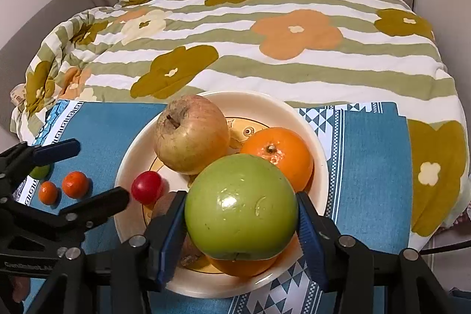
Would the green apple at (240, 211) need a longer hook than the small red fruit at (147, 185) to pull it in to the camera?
no
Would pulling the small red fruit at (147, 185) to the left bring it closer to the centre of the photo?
no
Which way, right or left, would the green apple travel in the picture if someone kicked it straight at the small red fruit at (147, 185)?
left
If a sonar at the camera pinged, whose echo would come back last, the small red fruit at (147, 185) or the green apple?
the small red fruit
